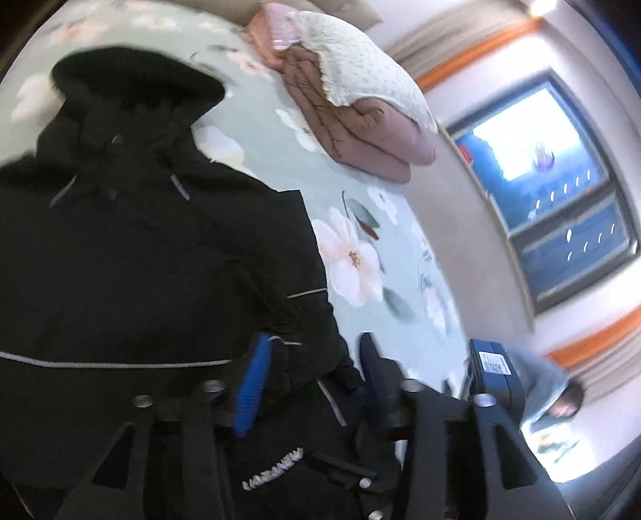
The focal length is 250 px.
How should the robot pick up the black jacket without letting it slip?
Pinch a fold of fabric firmly and lift slowly.

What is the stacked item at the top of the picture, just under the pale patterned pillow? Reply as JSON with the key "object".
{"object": "folded pink quilt"}

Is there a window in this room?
Yes, there is a window on the right side of the picture.

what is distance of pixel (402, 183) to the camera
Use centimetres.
Around 106.2 cm.

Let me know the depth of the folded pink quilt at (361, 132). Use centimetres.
Around 58.9 cm.

